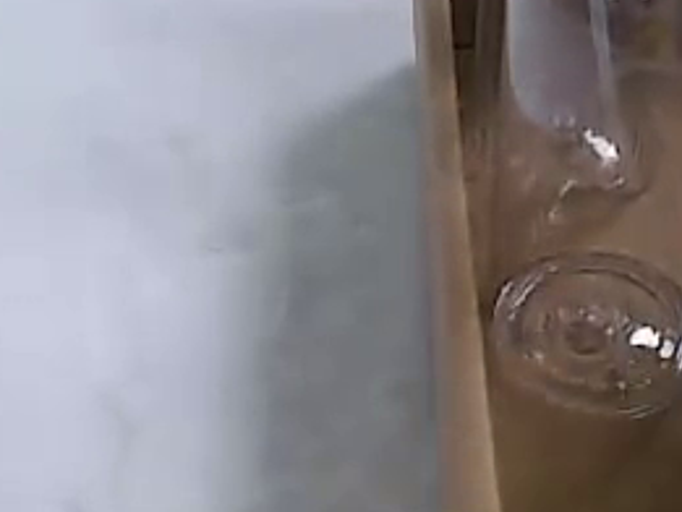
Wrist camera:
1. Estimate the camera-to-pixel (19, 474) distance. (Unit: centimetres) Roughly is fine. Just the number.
23
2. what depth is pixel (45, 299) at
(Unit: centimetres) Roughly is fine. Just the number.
25
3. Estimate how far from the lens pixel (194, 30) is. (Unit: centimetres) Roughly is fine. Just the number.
30
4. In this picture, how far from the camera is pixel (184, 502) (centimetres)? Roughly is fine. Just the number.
23
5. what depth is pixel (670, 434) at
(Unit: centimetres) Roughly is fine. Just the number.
24
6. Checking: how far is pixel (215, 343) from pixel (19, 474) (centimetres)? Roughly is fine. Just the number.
5
